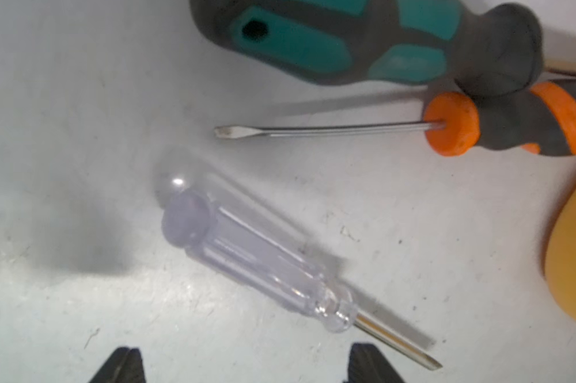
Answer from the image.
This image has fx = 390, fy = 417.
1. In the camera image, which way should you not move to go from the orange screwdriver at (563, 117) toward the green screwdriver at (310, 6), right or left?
right
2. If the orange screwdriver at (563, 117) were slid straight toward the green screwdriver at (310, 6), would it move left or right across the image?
left
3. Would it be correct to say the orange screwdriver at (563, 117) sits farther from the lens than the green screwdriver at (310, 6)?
yes
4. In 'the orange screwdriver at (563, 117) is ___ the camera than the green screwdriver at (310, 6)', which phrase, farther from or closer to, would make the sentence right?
farther from
